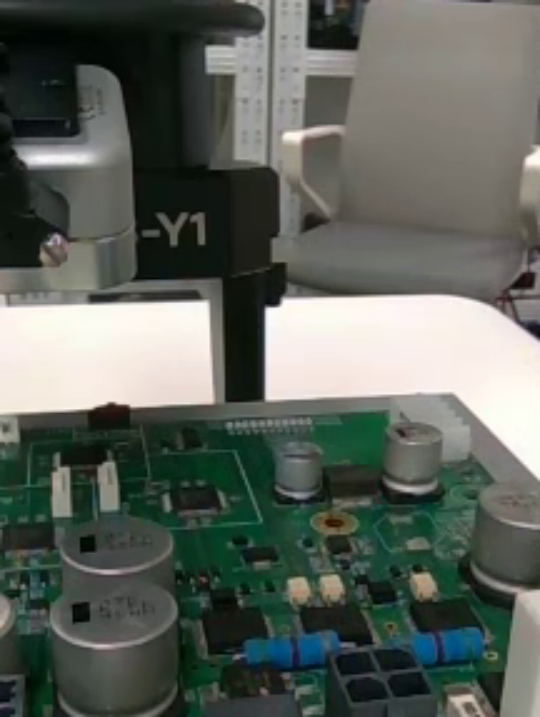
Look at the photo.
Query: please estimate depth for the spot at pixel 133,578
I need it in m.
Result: 0.152 meters
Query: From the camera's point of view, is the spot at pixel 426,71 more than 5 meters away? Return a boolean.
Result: false
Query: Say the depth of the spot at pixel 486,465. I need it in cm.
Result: 21.9 centimeters
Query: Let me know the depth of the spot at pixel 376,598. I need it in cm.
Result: 16.8 centimeters
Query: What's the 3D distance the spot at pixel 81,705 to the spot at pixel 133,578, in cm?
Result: 2.3 centimeters
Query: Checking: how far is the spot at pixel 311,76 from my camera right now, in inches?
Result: 103.6 inches
